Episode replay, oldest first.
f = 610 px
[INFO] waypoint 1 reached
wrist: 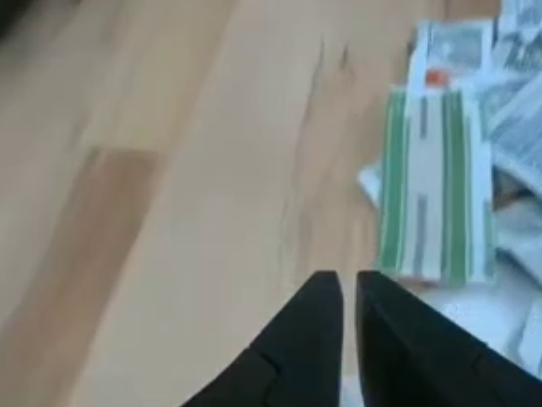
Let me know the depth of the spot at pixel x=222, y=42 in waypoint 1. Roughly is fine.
Around 0.26 m
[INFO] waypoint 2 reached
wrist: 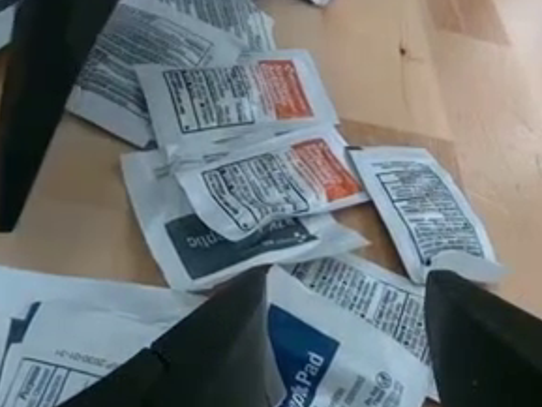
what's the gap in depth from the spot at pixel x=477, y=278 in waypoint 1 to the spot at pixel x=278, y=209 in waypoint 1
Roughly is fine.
Around 0.03 m
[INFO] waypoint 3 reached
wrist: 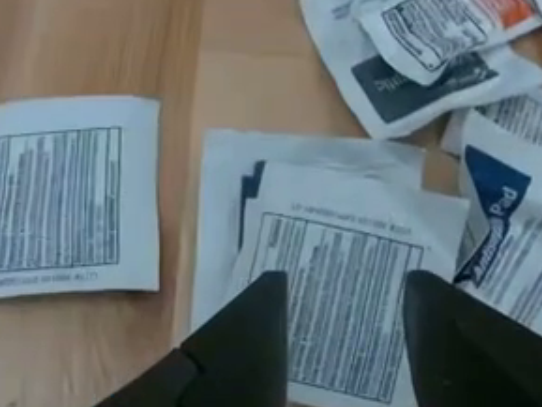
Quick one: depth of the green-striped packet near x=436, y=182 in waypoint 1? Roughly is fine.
Around 0.19 m
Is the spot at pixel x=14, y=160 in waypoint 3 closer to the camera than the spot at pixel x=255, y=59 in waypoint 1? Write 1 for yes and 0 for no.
1
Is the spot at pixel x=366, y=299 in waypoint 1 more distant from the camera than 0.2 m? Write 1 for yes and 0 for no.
0
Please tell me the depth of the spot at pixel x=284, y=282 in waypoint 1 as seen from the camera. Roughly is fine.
Around 0.18 m
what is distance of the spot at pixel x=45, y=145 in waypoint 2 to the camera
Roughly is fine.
Around 0.13 m
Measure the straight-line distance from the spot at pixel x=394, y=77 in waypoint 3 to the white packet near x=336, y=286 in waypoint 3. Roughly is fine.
Around 0.06 m
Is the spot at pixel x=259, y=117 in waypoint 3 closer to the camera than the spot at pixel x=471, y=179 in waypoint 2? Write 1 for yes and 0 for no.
1
